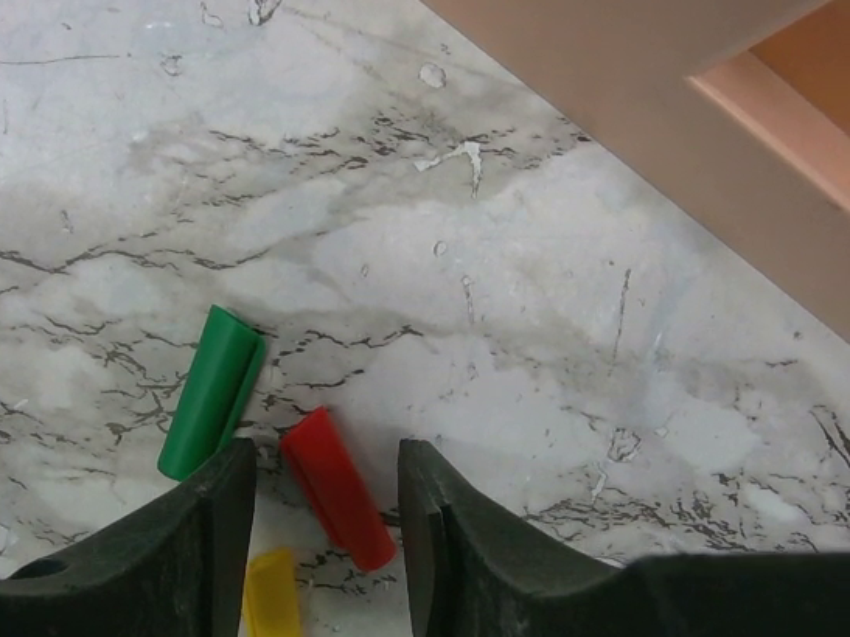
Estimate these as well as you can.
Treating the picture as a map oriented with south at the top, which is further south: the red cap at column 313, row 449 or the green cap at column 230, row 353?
the green cap
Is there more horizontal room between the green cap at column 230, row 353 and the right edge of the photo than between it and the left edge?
yes
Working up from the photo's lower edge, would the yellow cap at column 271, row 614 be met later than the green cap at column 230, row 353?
no
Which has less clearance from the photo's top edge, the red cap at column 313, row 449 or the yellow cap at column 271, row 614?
the red cap
